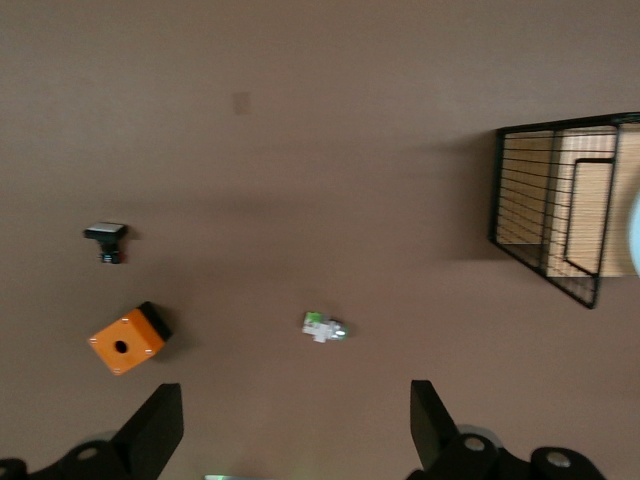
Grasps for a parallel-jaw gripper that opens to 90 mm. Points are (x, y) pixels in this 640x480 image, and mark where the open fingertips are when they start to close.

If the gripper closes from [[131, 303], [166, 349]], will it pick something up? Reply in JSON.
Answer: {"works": true}

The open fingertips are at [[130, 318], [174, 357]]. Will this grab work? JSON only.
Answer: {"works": false, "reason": "finger_hits_object"}

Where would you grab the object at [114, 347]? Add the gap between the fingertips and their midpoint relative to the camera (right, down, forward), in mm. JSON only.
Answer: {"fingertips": [[114, 314], [149, 359]], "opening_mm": 89, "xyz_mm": [-300, 146, 604]}

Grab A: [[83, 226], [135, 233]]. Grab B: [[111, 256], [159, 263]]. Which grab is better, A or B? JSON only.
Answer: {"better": "A", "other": "finger_hits_object"}

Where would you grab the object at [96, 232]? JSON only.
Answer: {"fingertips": [[91, 241], [138, 240]]}

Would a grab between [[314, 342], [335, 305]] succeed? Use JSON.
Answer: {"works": true}

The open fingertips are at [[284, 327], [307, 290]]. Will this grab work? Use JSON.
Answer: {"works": false, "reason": "misses"}

